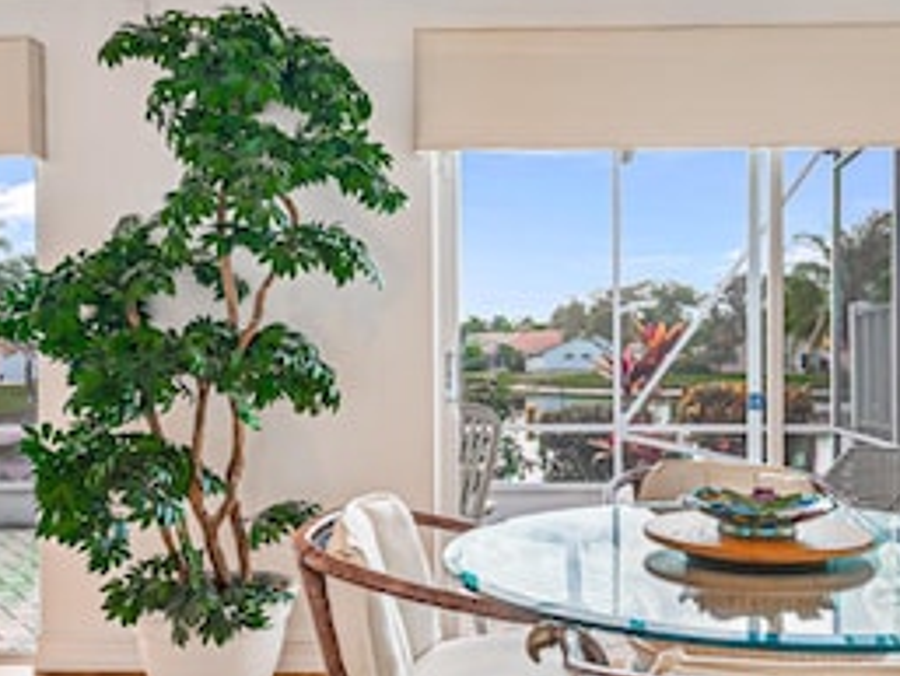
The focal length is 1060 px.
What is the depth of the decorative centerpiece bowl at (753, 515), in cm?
207.4
